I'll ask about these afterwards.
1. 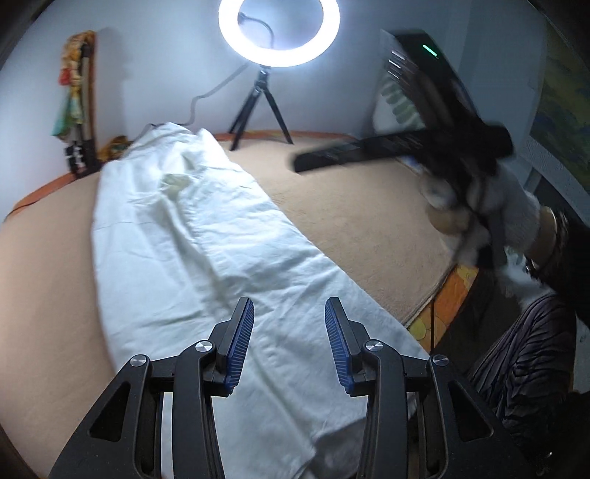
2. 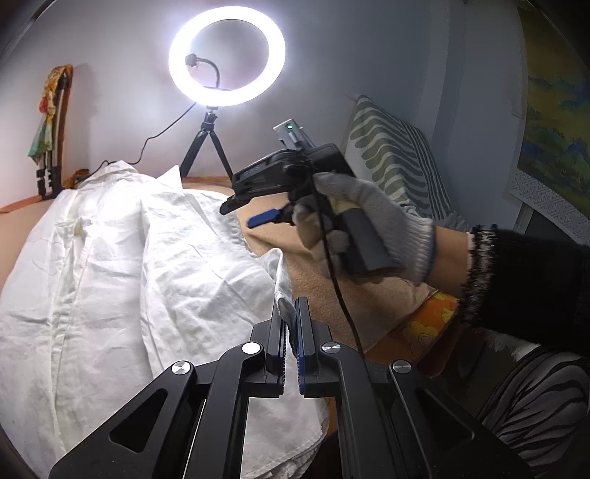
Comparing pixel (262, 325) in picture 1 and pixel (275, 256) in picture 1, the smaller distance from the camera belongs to pixel (262, 325) in picture 1.
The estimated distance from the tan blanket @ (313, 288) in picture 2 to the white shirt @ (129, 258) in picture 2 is 22.1 cm.
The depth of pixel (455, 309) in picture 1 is 23.0 cm.
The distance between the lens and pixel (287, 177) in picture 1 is 38.6 cm.
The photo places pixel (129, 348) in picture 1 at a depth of 11.9 cm.
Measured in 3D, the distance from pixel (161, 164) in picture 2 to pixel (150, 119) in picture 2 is 12.8 cm.
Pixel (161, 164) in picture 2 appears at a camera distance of 50.8 cm.
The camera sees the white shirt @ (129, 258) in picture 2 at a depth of 21.3 cm.
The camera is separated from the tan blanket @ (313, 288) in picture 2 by 25.9 cm.
